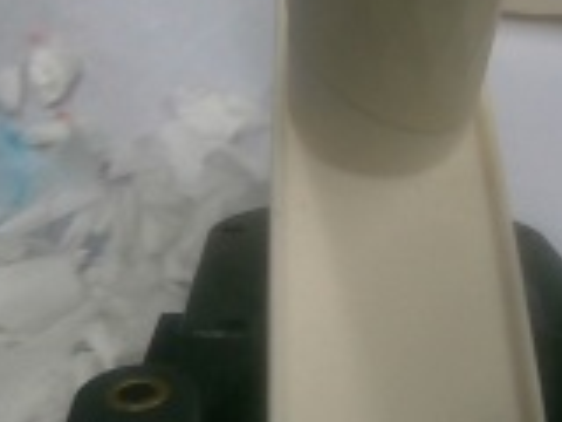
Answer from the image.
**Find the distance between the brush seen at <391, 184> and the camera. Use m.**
0.092 m

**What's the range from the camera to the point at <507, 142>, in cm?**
25.5 cm

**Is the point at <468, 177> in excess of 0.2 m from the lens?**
no

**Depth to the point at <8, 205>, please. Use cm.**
18.5 cm

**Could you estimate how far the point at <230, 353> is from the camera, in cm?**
8.1 cm

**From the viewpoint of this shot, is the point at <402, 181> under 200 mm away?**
yes

